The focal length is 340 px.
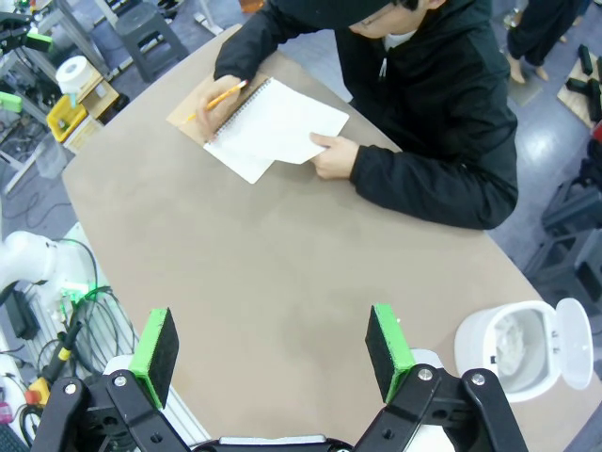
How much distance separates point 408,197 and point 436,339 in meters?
0.235

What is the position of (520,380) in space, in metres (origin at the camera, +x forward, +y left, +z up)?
(0.416, -0.337, -0.226)

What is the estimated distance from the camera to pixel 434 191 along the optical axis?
512mm

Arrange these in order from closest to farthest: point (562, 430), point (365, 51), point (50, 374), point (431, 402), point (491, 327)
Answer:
1. point (431, 402)
2. point (491, 327)
3. point (562, 430)
4. point (365, 51)
5. point (50, 374)

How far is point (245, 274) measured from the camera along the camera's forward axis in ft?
1.898

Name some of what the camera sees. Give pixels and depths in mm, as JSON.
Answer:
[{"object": "sheet", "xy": [287, 121], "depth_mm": 647}, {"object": "bin", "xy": [510, 342], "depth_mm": 451}]

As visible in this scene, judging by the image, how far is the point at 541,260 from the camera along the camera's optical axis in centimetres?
125.3

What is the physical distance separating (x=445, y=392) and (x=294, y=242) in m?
0.499

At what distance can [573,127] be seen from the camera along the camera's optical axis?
4.908ft

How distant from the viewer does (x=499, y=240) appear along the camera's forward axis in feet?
4.591

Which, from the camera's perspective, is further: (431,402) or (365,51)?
(365,51)

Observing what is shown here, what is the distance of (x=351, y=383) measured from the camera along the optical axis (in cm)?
50.9

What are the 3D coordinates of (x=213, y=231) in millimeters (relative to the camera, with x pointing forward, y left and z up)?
(607, 159, 5)

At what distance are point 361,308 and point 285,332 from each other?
13.0 cm

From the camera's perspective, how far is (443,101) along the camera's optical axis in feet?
1.699

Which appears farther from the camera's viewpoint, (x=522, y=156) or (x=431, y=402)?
(x=522, y=156)

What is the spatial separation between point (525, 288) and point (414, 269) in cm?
21.3

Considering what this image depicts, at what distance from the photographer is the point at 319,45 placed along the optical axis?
1.768 metres
